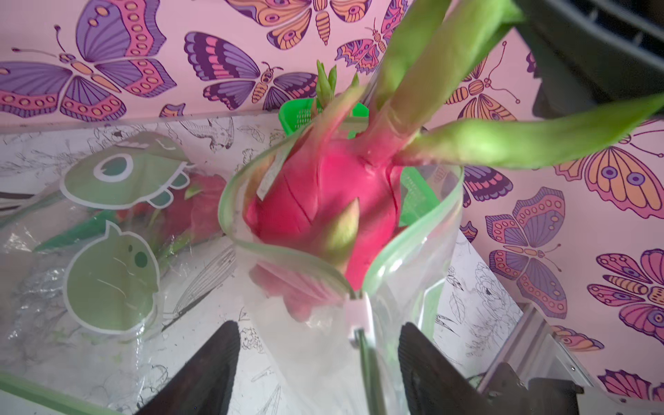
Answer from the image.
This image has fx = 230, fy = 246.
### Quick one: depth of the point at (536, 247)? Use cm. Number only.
55.1

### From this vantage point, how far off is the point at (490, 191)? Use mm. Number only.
602

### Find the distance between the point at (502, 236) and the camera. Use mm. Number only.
604

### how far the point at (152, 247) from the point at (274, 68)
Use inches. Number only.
18.4

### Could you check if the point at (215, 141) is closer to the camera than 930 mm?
yes

